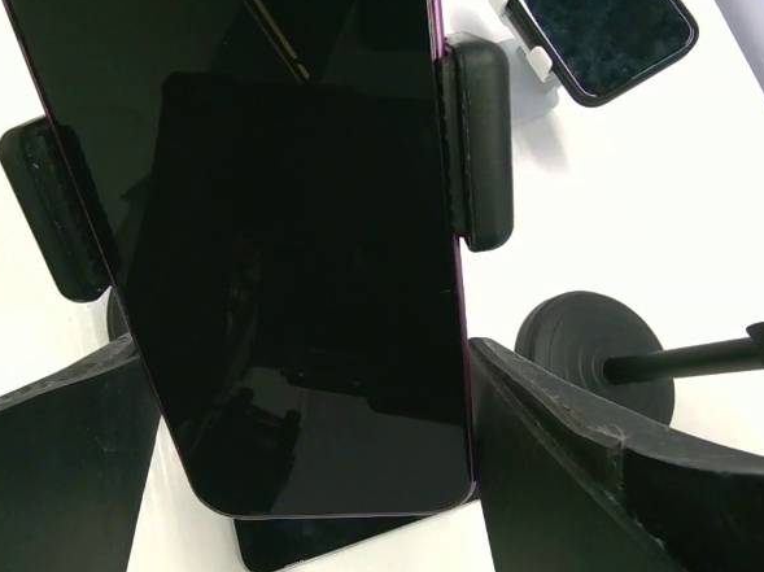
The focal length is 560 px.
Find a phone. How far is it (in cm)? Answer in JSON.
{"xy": [239, 94], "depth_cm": 9.2}
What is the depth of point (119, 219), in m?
0.103
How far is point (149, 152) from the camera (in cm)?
9.7
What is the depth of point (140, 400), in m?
0.131
